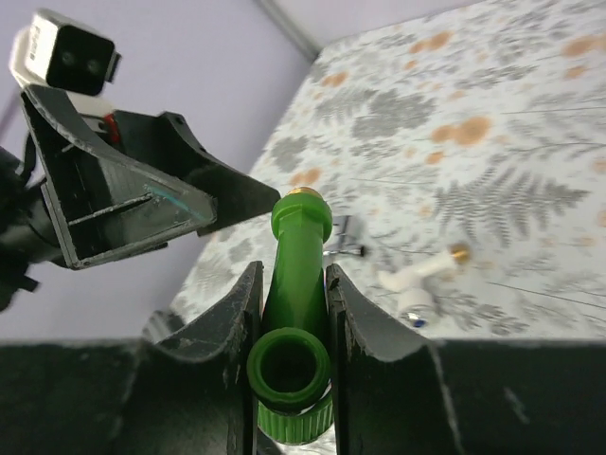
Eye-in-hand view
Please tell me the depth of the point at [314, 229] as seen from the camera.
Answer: Close to 15.0cm.
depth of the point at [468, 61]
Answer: I'd estimate 53.5cm.
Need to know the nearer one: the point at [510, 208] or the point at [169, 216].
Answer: The point at [169, 216], I think.
